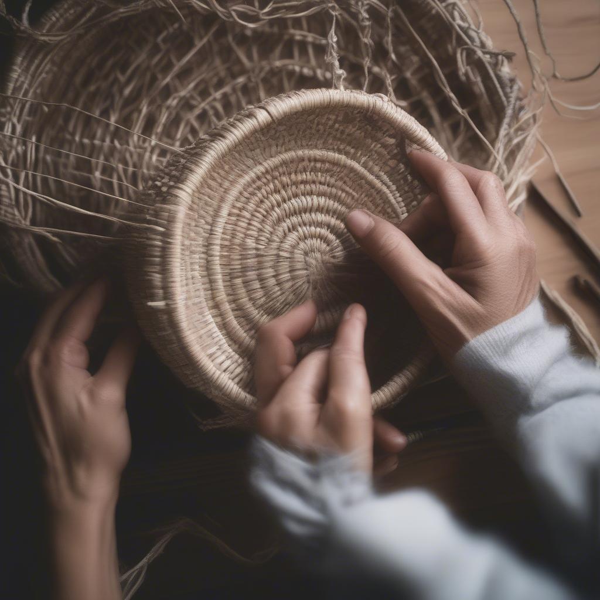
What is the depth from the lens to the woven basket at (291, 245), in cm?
45.8
